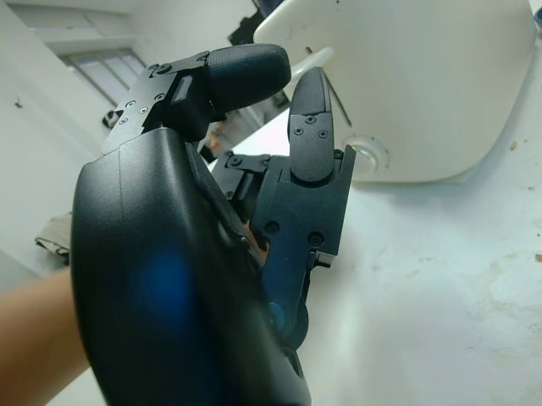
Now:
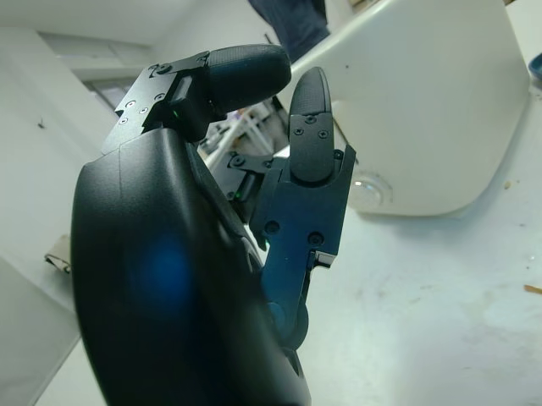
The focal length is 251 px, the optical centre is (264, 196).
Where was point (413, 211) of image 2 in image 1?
[411, 177]
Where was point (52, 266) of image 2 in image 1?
[44, 249]
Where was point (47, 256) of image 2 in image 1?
[37, 239]
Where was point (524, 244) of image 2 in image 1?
[534, 210]
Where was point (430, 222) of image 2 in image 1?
[429, 189]
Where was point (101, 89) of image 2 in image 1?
[79, 63]
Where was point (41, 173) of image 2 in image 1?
[24, 156]
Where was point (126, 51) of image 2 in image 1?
[103, 20]
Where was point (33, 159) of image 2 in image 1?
[13, 141]
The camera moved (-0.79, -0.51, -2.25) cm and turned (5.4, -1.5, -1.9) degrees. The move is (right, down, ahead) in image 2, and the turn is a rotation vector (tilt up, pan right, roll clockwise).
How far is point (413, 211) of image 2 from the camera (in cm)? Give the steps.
In image 1: (411, 177)
Lens distortion: small
With the camera's turn undone = (411, 177) rotated by (-5.4, 1.5, 1.9) degrees = (420, 206)
Parallax in x = 420 - 413 = 7 px, too small to triangulate
Estimated depth ≈ 21.2 cm
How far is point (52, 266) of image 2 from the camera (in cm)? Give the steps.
In image 1: (44, 249)
Lens distortion: small
With the camera's turn undone = (44, 249) rotated by (-5.4, 1.5, 1.9) degrees = (48, 265)
Parallax in x = 48 - 52 = -4 px, too small to triangulate
Estimated depth ≈ 215.6 cm
